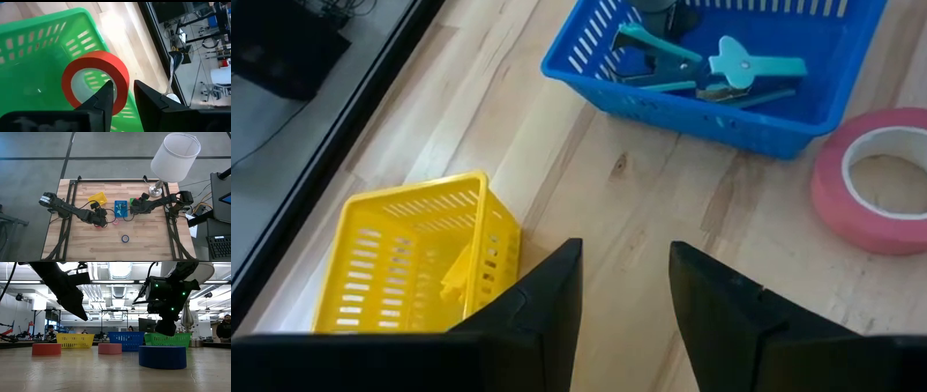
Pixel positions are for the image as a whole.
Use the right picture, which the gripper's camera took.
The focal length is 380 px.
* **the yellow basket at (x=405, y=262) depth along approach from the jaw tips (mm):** 136
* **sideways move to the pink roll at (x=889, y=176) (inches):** right by 5
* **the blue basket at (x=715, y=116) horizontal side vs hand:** right
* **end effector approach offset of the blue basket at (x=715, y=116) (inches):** 3
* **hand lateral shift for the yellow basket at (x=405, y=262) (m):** left by 0.14
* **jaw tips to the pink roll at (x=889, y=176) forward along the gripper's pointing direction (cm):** 8
